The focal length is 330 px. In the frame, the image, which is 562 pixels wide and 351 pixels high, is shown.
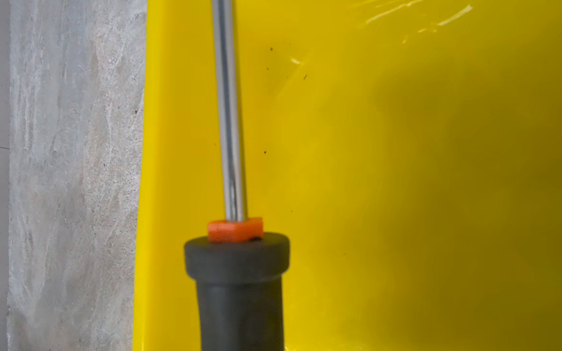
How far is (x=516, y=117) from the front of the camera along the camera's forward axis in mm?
126

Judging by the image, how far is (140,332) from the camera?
0.12m

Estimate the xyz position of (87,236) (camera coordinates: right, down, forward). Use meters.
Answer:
(-0.197, 0.058, 0.312)

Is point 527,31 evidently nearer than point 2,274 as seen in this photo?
Yes

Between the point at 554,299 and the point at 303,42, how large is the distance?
13.7 cm

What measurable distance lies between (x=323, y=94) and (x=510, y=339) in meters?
0.12

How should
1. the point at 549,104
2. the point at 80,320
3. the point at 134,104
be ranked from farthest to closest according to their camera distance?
the point at 80,320, the point at 134,104, the point at 549,104

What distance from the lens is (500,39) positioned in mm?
130

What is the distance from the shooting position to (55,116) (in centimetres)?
37.7

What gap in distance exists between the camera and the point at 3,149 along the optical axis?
47.0 centimetres

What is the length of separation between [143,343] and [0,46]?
0.57m

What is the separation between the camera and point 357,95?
152 mm

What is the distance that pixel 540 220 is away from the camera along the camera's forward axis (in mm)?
117

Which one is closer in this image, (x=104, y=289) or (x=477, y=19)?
(x=477, y=19)

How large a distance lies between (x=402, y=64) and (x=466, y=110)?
0.100ft

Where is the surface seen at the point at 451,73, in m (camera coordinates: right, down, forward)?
(0.065, -0.035, 0.137)

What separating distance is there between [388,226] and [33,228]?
1.471 ft

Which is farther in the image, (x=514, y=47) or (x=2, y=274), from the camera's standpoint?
(x=2, y=274)

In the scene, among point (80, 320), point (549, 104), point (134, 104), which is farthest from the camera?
point (80, 320)

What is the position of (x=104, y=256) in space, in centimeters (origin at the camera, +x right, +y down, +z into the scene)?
(-16.8, 7.2, 28.9)

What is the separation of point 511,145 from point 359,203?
5.7 centimetres

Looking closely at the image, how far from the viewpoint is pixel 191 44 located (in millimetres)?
137

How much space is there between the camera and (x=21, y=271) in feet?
1.33
